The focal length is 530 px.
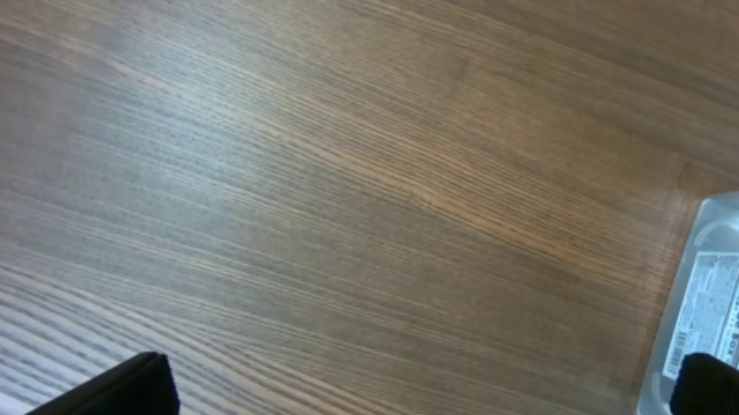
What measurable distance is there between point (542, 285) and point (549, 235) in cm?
3.3

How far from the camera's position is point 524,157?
0.337 metres

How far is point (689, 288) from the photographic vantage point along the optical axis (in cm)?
31.2

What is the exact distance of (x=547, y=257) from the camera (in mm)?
335

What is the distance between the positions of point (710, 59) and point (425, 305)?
26.1cm

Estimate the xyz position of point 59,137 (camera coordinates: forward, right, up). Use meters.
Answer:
(0.332, -0.182, 0.042)

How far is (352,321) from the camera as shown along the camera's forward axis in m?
0.332

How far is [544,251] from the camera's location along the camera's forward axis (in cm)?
33.5

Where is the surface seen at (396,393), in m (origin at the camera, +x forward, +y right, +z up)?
(0.331, 0.018, -0.115)

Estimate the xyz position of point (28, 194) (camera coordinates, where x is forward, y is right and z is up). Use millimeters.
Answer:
(331, -197, 8)

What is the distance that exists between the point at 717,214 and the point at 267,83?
0.295 metres

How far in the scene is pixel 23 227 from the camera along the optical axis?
33.0 centimetres

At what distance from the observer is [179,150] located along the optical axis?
1.093 feet

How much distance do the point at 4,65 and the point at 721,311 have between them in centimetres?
43.6

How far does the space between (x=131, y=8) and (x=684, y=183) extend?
14.73 inches

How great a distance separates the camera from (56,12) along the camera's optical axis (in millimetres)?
334

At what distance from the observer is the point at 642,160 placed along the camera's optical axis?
33.8 centimetres

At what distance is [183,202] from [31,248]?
0.289ft
